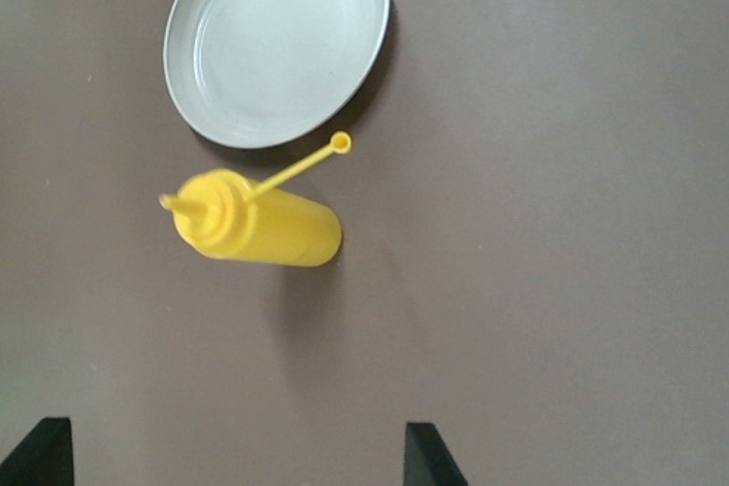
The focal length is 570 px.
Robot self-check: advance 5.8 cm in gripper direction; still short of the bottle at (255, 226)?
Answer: yes
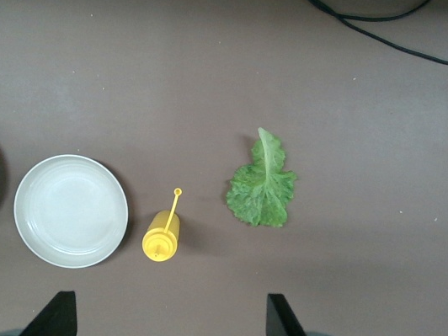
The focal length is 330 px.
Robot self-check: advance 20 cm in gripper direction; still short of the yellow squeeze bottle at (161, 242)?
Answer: yes
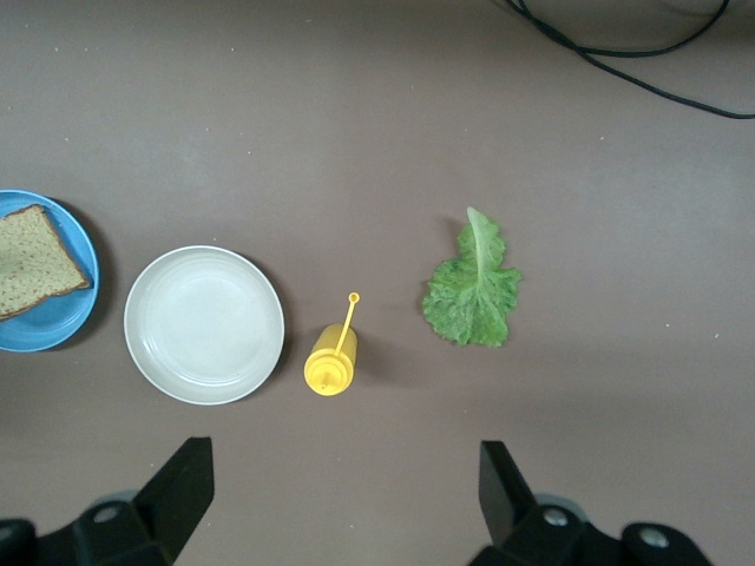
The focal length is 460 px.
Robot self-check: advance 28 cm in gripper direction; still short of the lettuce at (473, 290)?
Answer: yes
